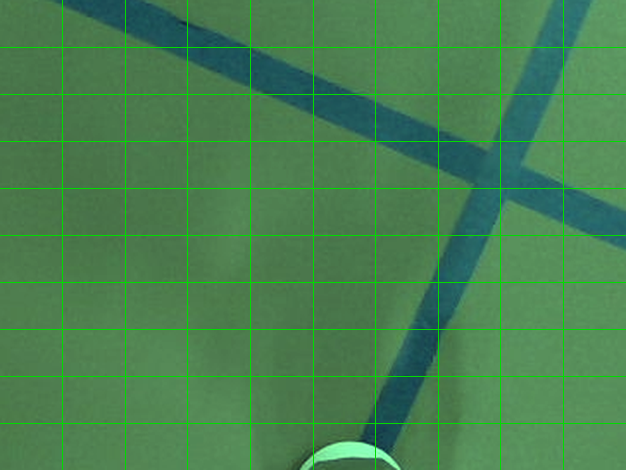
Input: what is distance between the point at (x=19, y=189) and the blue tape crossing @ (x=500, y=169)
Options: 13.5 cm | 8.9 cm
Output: 13.5 cm
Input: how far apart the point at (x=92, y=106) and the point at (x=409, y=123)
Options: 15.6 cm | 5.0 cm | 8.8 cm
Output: 8.8 cm
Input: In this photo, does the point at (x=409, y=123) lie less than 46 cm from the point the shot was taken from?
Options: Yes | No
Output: Yes
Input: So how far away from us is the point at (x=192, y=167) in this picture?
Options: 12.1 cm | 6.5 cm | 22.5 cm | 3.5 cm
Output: 22.5 cm
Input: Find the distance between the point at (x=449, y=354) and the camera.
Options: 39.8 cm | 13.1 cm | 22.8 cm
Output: 22.8 cm
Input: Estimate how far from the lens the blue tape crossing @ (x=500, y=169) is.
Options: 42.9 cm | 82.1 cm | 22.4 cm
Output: 22.4 cm
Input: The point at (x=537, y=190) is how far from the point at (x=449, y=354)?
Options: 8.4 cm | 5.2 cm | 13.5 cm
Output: 5.2 cm
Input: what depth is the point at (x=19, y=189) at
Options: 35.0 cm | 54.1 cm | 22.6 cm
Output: 22.6 cm
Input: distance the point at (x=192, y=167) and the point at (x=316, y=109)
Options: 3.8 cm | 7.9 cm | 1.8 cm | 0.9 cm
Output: 3.8 cm
